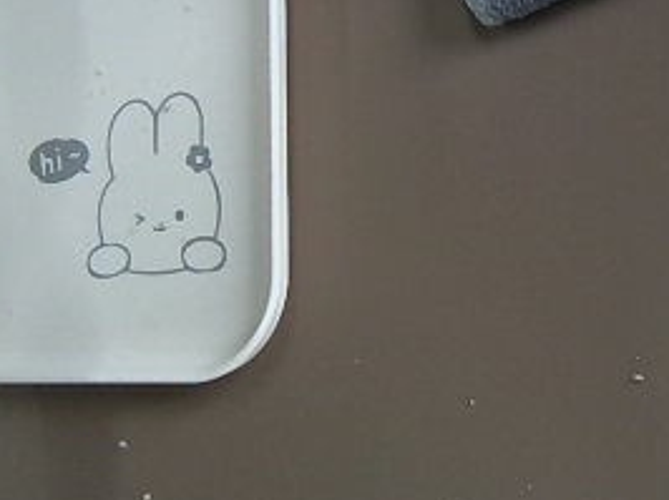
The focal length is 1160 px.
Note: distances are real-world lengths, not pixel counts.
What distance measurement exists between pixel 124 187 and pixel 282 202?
0.235 ft

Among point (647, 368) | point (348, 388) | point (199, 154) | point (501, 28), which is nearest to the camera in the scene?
point (647, 368)

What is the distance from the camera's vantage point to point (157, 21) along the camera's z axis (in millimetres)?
425

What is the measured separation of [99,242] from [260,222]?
0.069 meters

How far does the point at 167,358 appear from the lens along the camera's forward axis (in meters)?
0.416

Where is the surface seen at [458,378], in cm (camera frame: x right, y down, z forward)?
(3.8, 3.9, 36.0)

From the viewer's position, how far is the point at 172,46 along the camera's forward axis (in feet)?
1.380

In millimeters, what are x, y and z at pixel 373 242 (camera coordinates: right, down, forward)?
(13, -2, 377)

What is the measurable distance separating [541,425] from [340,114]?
0.396 ft

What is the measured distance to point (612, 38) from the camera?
336mm

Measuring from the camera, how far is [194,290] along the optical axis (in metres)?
0.411

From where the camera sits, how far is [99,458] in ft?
1.419

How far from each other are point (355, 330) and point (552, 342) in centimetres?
6.7

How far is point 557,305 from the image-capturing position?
34.3 cm

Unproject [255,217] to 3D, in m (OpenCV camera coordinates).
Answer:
(-0.026, -0.011, 0.399)

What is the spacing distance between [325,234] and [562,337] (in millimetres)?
88

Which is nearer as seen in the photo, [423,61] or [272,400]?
[423,61]

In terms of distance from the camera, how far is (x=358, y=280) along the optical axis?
37.9 centimetres

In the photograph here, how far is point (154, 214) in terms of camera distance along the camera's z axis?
1.382 feet

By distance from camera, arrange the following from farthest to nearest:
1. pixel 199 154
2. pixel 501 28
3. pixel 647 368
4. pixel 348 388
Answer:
1. pixel 199 154
2. pixel 348 388
3. pixel 501 28
4. pixel 647 368

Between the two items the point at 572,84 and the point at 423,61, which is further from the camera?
the point at 423,61

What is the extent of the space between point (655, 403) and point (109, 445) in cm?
19.9

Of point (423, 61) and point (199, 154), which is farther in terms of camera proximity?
point (199, 154)
